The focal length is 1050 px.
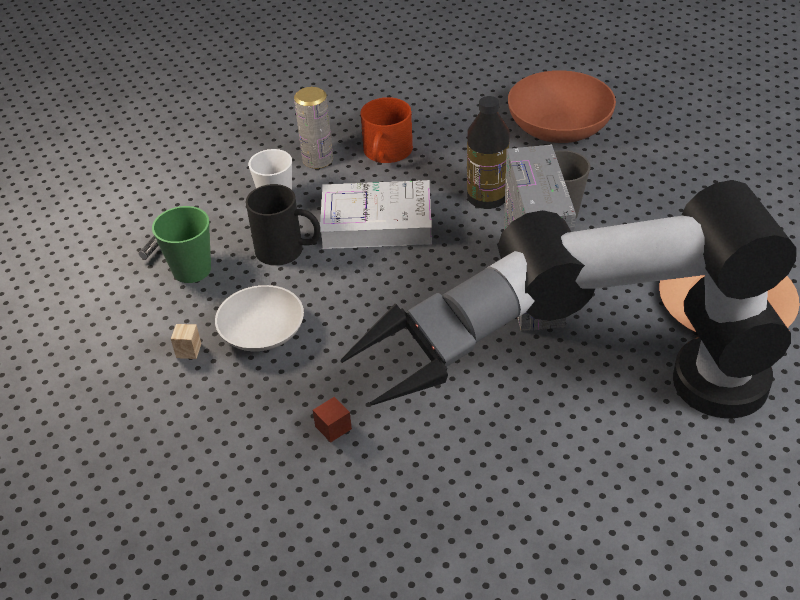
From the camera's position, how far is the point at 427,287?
1.57 m

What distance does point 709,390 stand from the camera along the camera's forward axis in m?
1.36

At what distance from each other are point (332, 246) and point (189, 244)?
0.23 meters

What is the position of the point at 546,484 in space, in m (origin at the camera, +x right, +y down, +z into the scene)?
(0.182, 0.229, 1.306)

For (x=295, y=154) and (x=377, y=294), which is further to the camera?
(x=295, y=154)

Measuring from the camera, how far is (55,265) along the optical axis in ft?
5.38

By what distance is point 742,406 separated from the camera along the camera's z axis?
4.421 ft

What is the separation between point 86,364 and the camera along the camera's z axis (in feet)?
4.88

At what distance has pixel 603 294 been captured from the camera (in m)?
1.54

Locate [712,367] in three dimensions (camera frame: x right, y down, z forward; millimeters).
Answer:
(401, 87, 1349)

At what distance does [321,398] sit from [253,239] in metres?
0.31

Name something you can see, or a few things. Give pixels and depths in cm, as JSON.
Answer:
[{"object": "block", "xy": [186, 341], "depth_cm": 146.0}, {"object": "bowl", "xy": [259, 318], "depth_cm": 153.2}]

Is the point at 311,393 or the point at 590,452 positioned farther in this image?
the point at 311,393

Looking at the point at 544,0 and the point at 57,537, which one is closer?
the point at 57,537

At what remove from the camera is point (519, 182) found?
4.604 feet

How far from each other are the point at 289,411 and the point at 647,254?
0.51 meters

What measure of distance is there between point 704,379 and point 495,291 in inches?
12.72

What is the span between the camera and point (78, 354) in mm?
1501
